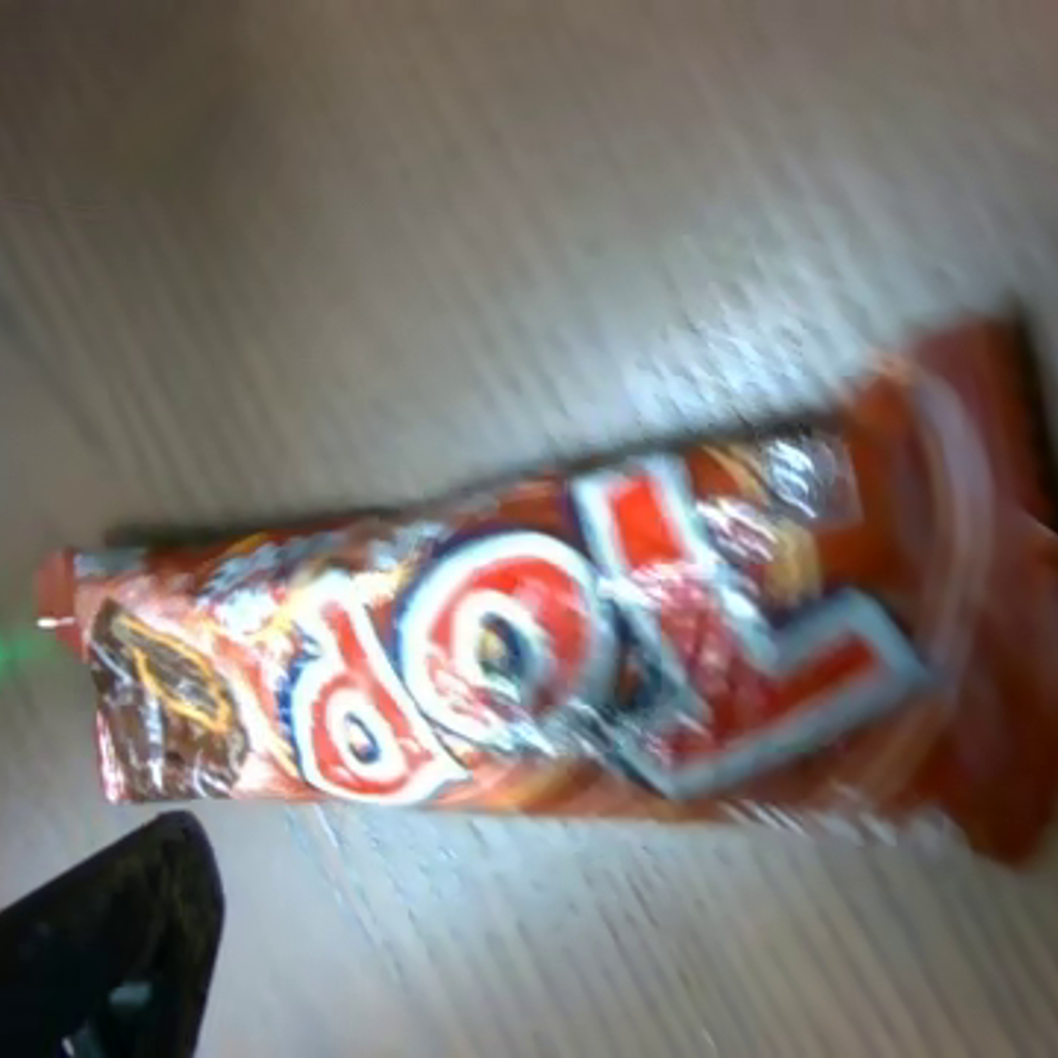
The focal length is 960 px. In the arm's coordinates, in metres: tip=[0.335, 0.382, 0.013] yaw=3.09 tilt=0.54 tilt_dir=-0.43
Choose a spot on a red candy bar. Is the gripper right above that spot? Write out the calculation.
Red candy bar: pixel (574, 662)
Going straight down, the gripper lands at: (691, 833)
Gap right in the image ≈ -0.014 m
Gap up in the image ≈ 0.017 m
Image right, in the arm's axes = (cos(yaw), sin(yaw)) = (cos(3.09), sin(3.09)) = (-0.999, 0.052)
Image up, in the arm's axes = (-sin(yaw), cos(yaw)) = (-0.052, -0.999)
Move = gap right · image right + gap up · image up = -0.014 · (-0.999, 0.052) + 0.017 · (-0.052, -0.999) = (0.013, -0.018) m
New position = tip + move = (0.335, 0.382) + (0.013, -0.018) = (0.348, 0.364) m
Length of the move = √(0.013² + (-0.018)²) = 0.022 m
Lined up (within 0.02 m)? 0.022 ≥ 0.02, so no
